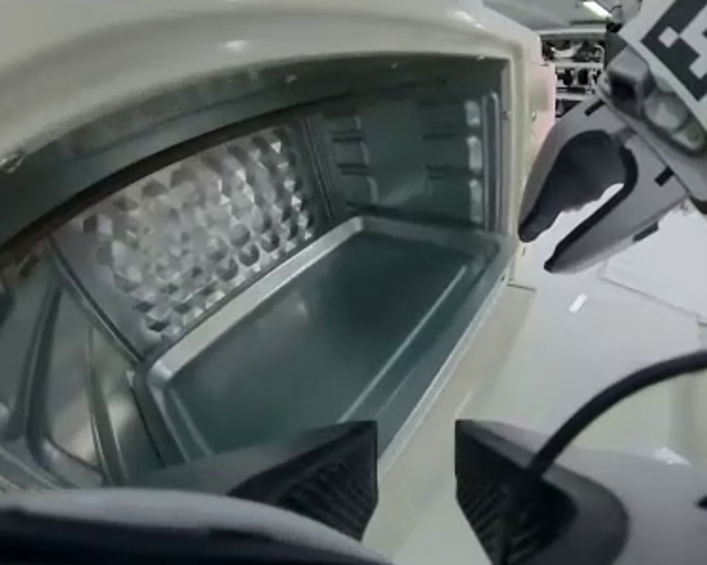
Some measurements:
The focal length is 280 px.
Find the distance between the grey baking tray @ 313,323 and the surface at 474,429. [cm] About 17.8 cm, straight-line.
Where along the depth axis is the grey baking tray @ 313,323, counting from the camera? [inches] It's roughly 9.7 in from the lens.
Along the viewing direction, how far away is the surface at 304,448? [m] Around 0.074 m.
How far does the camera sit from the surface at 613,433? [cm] I'd say 14.4 cm.
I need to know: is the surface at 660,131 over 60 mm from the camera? yes
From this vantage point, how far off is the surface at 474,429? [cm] It's roughly 8.6 cm from the lens.
